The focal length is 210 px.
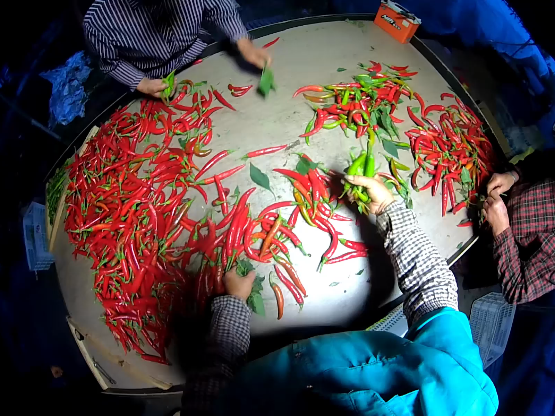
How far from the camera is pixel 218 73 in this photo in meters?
0.710

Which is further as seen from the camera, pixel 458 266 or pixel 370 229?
pixel 458 266

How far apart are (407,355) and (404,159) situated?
585mm

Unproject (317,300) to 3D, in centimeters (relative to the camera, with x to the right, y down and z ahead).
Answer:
(10.3, 24.9, 52.8)

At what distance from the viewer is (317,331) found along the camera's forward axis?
1.727 ft

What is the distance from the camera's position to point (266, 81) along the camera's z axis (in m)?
0.594

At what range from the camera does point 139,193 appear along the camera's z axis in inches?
23.29

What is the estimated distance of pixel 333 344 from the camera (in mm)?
275

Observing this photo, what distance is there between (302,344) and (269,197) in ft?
1.294

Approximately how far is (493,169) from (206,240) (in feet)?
3.606

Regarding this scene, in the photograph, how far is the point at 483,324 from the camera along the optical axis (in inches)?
36.30

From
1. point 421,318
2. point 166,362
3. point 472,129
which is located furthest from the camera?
point 472,129

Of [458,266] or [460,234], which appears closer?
[460,234]

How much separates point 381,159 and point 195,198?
575 mm

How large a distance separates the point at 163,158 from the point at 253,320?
57.2cm

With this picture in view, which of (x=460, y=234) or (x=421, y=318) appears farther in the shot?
(x=460, y=234)

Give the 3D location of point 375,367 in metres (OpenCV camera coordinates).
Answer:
(0.119, 0.204, 0.194)

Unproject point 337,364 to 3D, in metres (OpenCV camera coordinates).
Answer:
(0.073, 0.207, 0.218)

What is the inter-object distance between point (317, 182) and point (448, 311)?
1.428ft

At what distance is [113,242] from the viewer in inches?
21.36

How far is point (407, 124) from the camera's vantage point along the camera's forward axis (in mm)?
607

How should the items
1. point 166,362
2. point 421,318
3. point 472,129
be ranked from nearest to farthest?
point 421,318
point 166,362
point 472,129

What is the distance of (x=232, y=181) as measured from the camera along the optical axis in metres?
0.613
